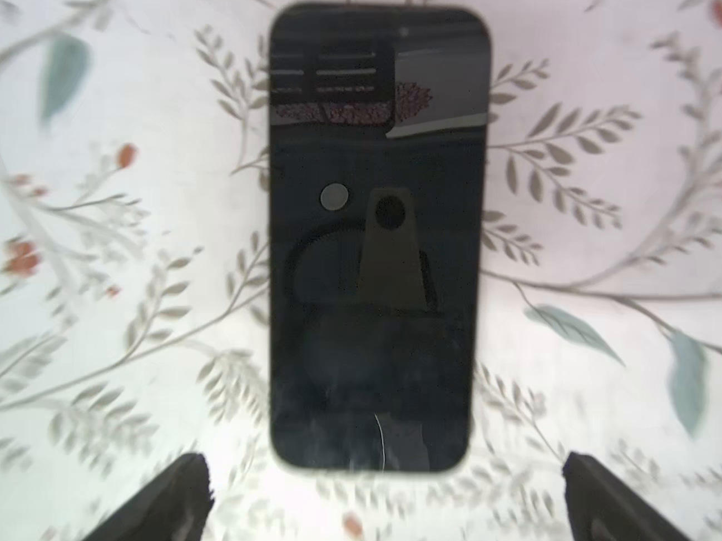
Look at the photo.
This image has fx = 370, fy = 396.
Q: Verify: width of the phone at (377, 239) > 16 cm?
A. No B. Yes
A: A
